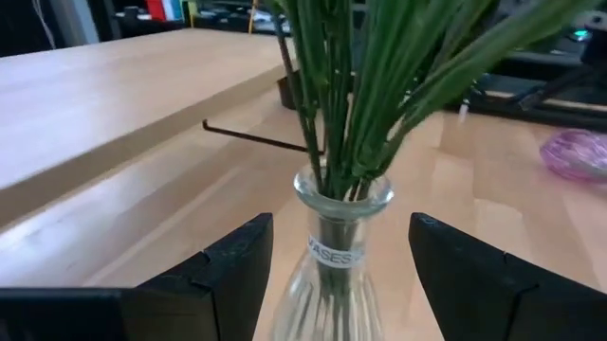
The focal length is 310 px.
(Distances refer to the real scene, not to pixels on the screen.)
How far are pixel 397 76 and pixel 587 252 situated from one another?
0.331 metres

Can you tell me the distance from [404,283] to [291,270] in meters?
0.092

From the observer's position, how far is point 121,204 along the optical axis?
1.058 feet

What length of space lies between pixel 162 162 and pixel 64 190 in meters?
0.303

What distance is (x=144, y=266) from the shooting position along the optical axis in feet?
0.833

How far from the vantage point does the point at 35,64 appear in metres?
0.224

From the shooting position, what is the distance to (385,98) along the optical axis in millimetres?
80

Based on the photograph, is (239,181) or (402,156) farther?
(402,156)

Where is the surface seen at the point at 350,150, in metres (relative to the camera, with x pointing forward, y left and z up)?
(0.091, -0.013, 0.007)

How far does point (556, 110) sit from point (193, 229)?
64.7cm

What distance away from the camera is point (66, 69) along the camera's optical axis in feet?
0.705

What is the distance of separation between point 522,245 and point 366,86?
29.6 cm

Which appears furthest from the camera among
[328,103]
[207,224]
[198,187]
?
[198,187]

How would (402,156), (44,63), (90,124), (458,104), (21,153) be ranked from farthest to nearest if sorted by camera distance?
1. (458,104)
2. (402,156)
3. (44,63)
4. (90,124)
5. (21,153)

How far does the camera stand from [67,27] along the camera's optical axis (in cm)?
355.4

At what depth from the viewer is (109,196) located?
0.333 m

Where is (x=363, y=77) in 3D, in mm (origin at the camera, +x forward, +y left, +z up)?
(79, -15, 25)

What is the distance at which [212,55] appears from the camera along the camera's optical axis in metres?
0.270

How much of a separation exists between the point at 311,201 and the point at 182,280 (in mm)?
52

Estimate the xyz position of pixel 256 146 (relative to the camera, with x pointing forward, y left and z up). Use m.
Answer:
(0.445, 0.072, 0.040)

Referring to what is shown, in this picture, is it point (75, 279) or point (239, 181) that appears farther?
point (239, 181)

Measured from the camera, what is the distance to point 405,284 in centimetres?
24.7
